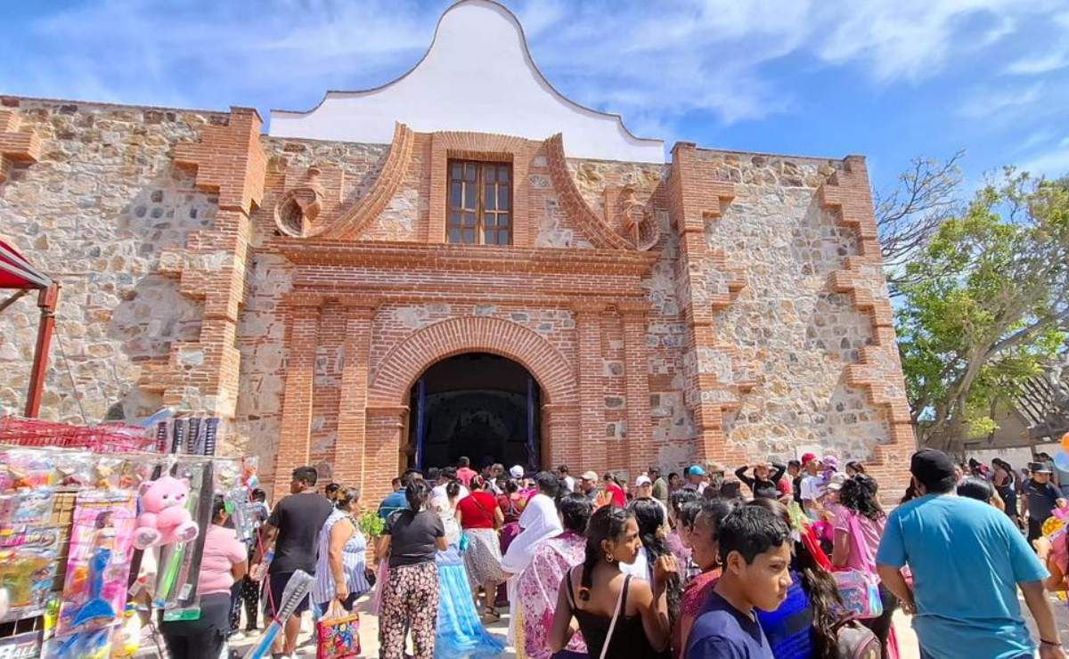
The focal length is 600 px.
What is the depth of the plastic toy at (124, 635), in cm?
332.6
